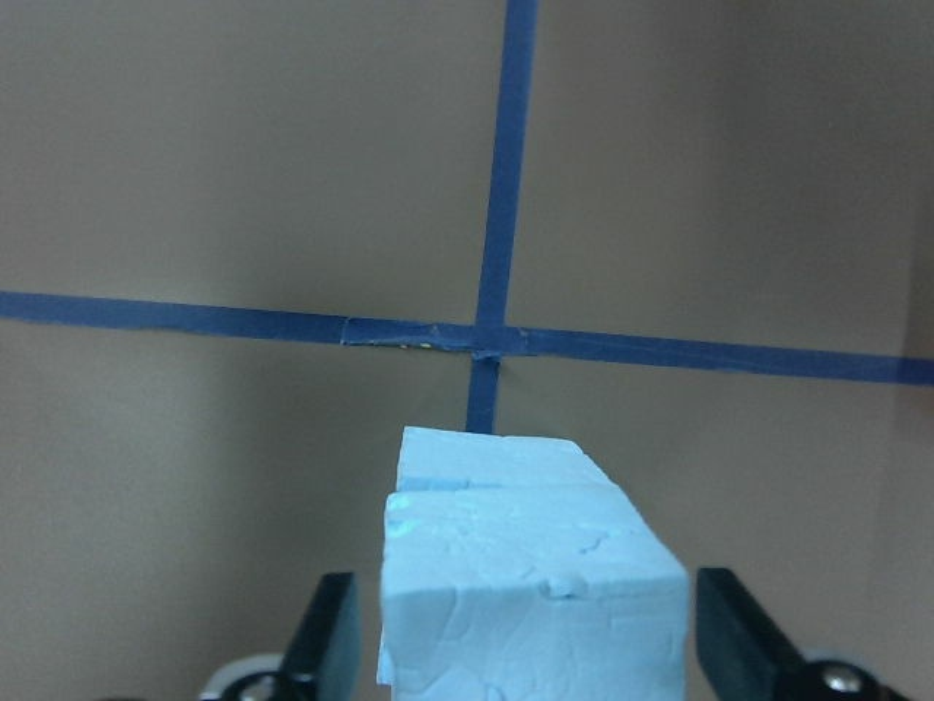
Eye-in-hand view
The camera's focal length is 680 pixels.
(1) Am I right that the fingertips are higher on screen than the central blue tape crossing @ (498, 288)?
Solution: no
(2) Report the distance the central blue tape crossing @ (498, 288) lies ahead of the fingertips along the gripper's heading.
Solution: about 81 mm
